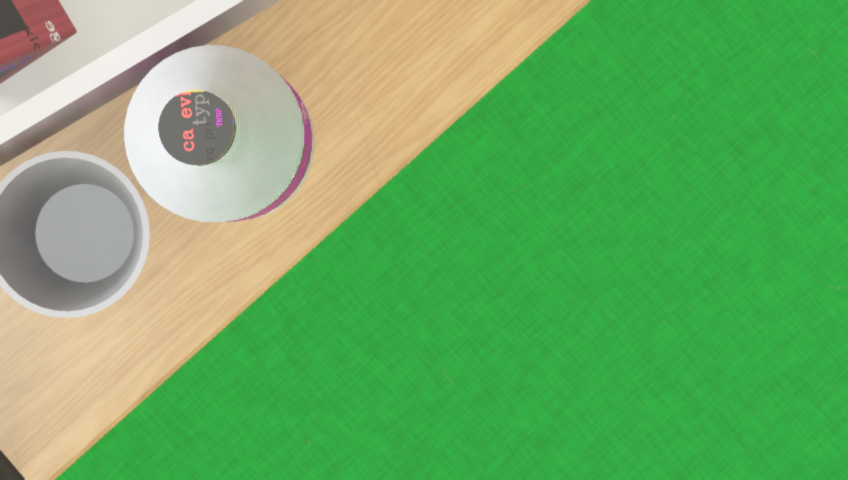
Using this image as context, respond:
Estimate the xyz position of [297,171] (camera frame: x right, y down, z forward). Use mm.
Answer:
(-56, -30, 1574)

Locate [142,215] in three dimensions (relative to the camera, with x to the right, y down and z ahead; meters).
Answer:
(-0.128, -0.011, 1.623)

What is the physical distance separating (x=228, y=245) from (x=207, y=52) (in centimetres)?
21.2

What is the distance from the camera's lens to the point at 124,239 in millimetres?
1712

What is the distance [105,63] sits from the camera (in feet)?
5.233

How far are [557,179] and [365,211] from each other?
14.4 cm

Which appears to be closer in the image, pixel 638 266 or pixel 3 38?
pixel 3 38

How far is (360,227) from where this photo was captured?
2.644m

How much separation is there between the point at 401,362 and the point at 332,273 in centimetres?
8.3

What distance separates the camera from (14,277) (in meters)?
1.642

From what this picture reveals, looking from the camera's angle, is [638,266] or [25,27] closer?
[25,27]

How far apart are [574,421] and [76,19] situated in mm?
1003

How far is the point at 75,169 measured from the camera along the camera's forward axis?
1661 mm

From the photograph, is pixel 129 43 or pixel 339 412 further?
pixel 339 412

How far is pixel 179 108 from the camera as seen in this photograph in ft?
4.640

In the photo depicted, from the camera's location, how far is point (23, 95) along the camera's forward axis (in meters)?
1.712

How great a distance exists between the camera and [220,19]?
162.4 cm
